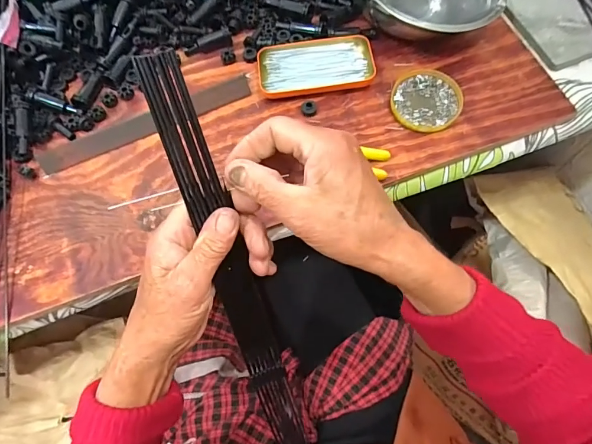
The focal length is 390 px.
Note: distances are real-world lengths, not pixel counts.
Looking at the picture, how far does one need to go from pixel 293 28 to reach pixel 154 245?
1.301ft

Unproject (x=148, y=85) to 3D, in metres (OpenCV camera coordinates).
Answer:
(-0.085, -0.078, 0.225)

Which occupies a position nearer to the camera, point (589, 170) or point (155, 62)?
point (155, 62)

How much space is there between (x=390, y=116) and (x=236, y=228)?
0.30 metres

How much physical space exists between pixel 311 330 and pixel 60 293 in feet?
1.11

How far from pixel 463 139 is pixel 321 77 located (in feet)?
0.63

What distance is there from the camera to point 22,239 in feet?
1.46

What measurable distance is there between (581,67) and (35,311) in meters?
0.74

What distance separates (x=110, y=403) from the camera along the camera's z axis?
0.26 metres

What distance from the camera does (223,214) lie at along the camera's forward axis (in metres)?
0.27

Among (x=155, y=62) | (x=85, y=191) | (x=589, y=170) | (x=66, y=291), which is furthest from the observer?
(x=589, y=170)

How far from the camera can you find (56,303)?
0.41 meters

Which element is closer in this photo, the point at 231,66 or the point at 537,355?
the point at 537,355

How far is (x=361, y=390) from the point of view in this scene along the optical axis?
19.11 inches

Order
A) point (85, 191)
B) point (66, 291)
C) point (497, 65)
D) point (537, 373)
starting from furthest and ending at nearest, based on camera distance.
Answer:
1. point (497, 65)
2. point (85, 191)
3. point (66, 291)
4. point (537, 373)

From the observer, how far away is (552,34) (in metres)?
0.54

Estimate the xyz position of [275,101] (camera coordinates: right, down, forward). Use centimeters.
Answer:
(-2.6, -15.5, 50.5)

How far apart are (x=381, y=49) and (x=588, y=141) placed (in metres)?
0.51

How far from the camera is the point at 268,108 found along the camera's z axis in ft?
1.64

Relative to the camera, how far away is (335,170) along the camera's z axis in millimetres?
234

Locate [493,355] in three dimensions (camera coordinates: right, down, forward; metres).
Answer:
(0.131, 0.089, 0.262)

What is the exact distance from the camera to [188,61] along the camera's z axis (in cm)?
53.5

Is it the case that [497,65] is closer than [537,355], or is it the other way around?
[537,355]
